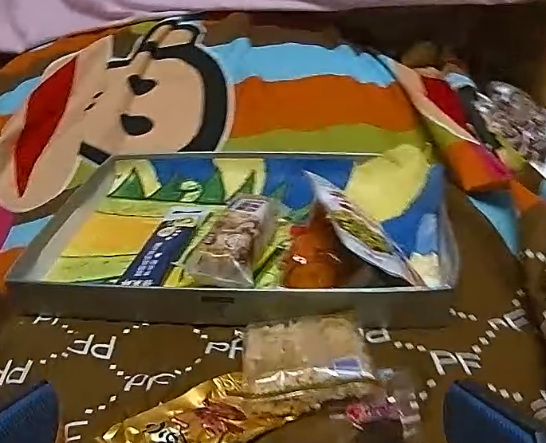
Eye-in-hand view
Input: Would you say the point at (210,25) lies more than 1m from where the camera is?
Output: no
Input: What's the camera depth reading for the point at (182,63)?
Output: 0.768m
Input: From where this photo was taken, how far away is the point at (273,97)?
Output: 0.716m
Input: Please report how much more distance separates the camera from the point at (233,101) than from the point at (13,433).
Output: 0.619m
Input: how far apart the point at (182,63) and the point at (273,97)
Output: 0.143m
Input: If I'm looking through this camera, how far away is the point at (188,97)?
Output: 0.730m
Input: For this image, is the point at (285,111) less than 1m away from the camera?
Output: yes
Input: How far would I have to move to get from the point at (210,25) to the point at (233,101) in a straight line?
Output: 0.165m
